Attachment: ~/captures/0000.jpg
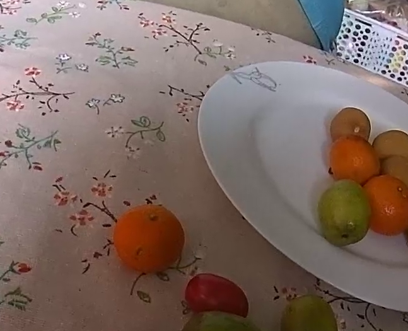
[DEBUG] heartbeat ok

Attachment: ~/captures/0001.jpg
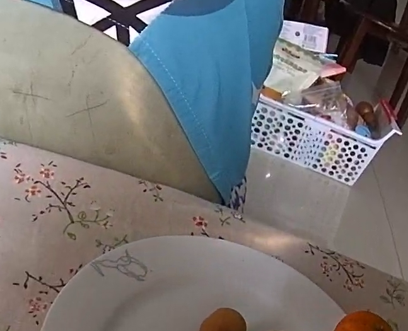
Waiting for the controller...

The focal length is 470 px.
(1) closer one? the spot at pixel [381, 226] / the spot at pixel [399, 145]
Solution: the spot at pixel [381, 226]
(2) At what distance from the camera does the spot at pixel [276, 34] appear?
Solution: 0.337 m
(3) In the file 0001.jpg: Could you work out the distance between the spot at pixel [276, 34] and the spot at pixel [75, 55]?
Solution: 0.146 m
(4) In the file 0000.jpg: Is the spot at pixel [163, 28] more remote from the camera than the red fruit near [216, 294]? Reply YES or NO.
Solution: YES
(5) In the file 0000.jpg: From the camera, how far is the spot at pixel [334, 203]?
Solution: 0.225 m
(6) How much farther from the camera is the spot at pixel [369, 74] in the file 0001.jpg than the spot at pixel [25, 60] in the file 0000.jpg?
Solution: 2.327 m
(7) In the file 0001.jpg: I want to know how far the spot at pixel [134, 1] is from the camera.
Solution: 0.310 m
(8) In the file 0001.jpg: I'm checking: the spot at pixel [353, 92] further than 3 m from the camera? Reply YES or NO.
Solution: NO
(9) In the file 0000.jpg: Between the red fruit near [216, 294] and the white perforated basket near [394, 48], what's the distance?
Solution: 1.224 m
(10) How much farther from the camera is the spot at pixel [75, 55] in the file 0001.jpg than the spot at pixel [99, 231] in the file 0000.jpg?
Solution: 0.117 m
